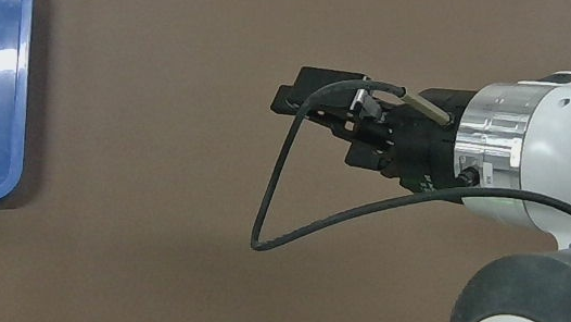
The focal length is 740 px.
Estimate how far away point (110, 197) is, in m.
0.86
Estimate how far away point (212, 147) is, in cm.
87.3
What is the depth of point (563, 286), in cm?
32.8
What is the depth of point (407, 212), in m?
0.86
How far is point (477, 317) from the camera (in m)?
0.34
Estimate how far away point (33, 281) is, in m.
0.84
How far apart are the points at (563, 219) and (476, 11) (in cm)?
51.2
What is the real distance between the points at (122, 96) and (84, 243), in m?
0.17
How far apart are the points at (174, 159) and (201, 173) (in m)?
0.04
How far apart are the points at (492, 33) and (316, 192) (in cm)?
28.2
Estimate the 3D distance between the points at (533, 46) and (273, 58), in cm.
31.4
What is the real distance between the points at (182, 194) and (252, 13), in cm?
22.8
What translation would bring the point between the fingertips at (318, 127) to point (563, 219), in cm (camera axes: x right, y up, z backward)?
14.8, -4.3, 18.5
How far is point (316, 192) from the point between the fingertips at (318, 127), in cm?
27.5
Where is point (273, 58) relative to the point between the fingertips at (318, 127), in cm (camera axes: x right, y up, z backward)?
-7.1, 7.1, -28.9
